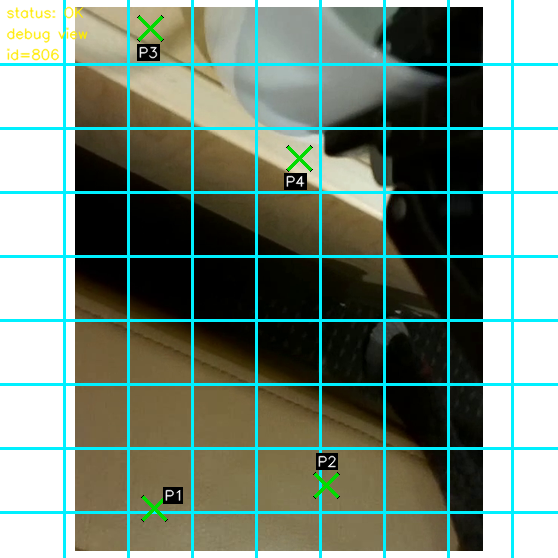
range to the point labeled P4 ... 22.1 centimeters
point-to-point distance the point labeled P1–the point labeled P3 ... 20.0 centimeters
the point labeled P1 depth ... 25.3 centimeters
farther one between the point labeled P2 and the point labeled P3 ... The point labeled P2
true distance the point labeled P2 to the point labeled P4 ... 15.3 centimeters
